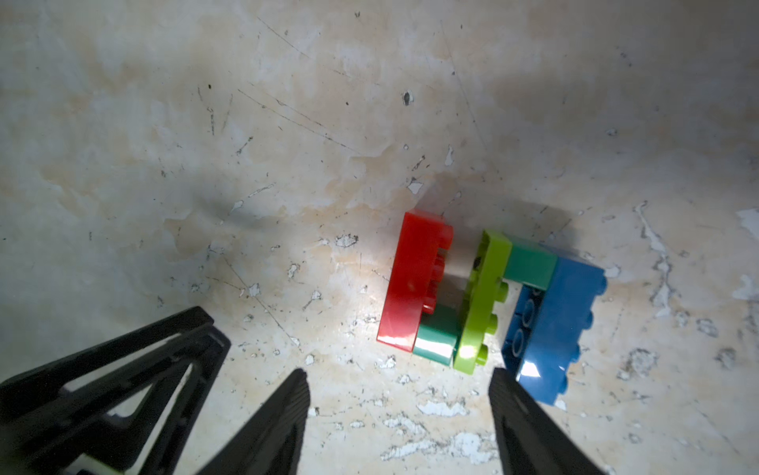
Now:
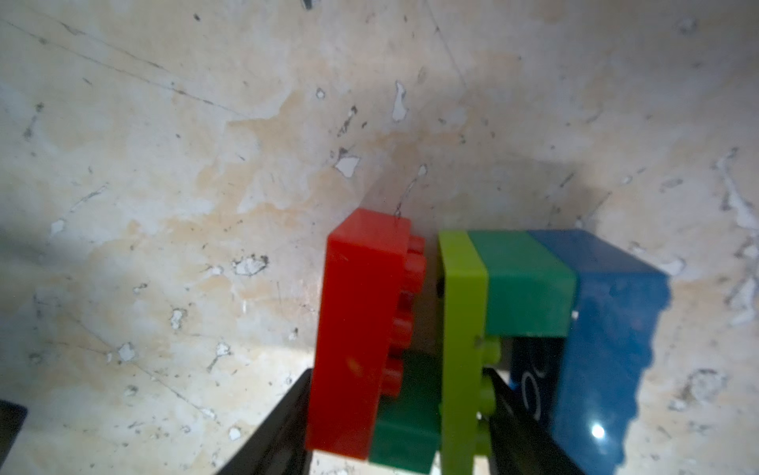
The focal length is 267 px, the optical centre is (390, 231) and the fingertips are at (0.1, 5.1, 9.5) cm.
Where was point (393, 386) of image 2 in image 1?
[429, 307]
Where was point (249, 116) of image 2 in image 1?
[364, 155]
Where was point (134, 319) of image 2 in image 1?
[265, 268]
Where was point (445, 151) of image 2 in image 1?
[472, 185]
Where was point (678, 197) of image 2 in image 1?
[613, 226]
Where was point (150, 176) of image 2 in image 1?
[300, 181]
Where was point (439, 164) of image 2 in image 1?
[469, 192]
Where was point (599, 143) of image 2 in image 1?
[564, 189]
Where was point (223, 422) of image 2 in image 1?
[303, 350]
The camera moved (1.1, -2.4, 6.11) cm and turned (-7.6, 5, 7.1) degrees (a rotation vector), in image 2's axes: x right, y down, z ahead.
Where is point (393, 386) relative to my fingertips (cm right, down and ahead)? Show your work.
Same point in image 1: (429, 307)
Lens distortion: small
With the camera's turn undone = (429, 307) rotated by (7.6, -5, -7.1) degrees = (411, 266)
Disparity in y = 266 - 386 = -120 px
Pixels from centre = 266 - 231 = 35 px
Depth = (focal length * move down - pixels from centre * move ahead) / disparity = (267 * (-2.4) - 35 * 6.11) / (-120) = (-640.8 - 213.85) / (-120) = -854.65 / (-120) = 7.1 cm
Right of the camera ~ 0.1 cm
Down from the camera ~ 3.9 cm
Offset = (right, down, depth) - fingertips = (0.1, 3.9, 7.1) - (0.1, 5.1, 9.5) = (0.0, -1.2, -2.4) cm
Would the fingertips close on that exact spot? no
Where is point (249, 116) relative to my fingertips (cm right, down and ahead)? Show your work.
Same point in image 1: (364, 155)
Lens distortion: small
With the camera's turn undone = (364, 155) rotated by (7.6, -5, -7.1) degrees = (326, 119)
Disparity in x = 326 - 249 = 77 px
Pixels from centre = 326 - 390 = -64 px
Depth = (focal length * move right - pixels from centre * move ahead) / disparity = (267 * 1.1 - (-64) * 6.11) / 77 = (293.7 - (-391.04)) / 77 = 684.74 / 77 = 8.9 cm
Right of the camera ~ -4.8 cm
Down from the camera ~ -3.6 cm
Offset = (right, down, depth) - fingertips = (-4.8, -3.6, 8.9) - (0.1, 5.1, 9.5) = (-4.9, -8.7, -0.6) cm
Would the fingertips close on that exact spot? no
